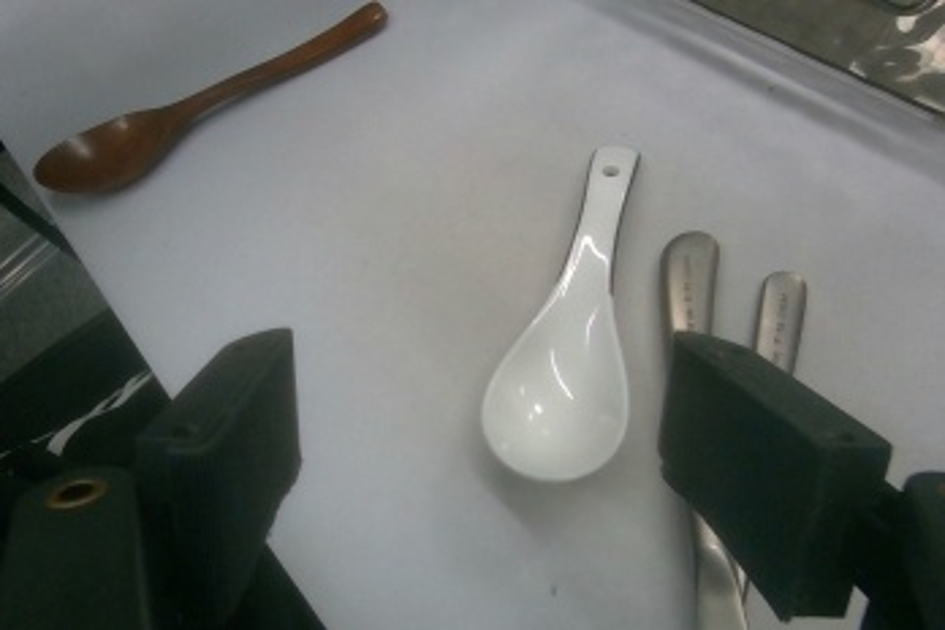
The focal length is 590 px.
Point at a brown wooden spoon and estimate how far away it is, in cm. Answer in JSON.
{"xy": [104, 156], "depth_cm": 27.3}
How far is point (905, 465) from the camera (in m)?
0.164
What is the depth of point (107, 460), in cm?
27.9
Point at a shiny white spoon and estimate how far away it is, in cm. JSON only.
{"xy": [555, 403], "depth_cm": 18.4}
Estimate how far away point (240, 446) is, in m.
0.074
